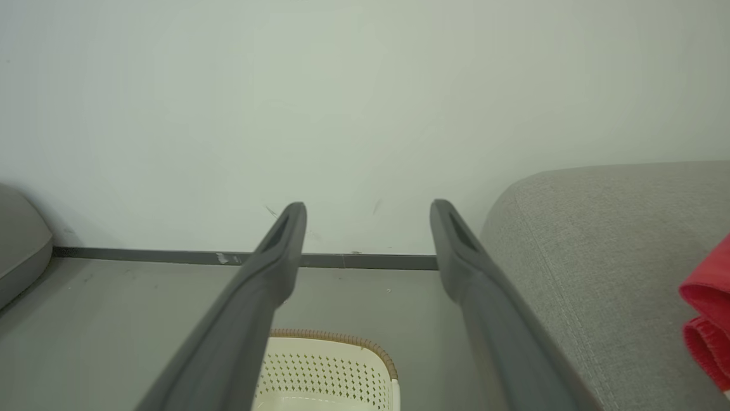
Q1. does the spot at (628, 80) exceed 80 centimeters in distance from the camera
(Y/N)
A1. N

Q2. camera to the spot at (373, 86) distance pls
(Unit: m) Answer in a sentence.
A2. The spot at (373, 86) lies at roughly 0.539 meters from the camera.

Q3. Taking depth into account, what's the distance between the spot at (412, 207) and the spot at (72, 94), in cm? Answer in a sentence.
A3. The spot at (72, 94) lies at a distance from the spot at (412, 207) of about 78.9 centimeters.

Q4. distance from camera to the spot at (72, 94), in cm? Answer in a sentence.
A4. The spot at (72, 94) is at a depth of 64.4 centimeters.

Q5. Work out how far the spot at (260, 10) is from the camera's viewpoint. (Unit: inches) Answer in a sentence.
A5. In this image, the depth of the spot at (260, 10) is roughly 19.6 inches.

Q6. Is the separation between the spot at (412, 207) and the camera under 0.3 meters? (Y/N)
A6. N

